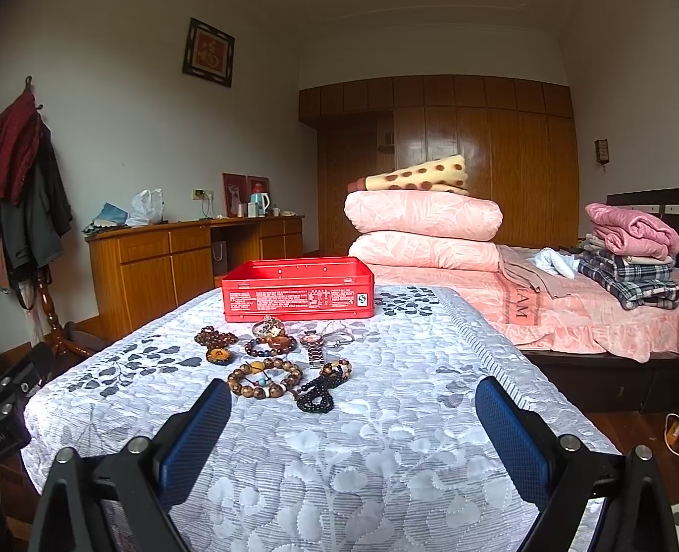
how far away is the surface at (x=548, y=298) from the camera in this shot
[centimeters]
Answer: Estimated at 83.5 cm.
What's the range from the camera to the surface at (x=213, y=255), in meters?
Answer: Approximately 2.143 m.
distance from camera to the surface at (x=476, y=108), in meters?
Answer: It's roughly 3.068 m from the lens.
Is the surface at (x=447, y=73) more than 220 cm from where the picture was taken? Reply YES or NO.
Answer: YES
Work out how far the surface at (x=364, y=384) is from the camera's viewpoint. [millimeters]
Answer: I'd estimate 286 mm.
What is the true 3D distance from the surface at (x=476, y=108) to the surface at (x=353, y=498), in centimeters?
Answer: That's roughly 402.2 cm.
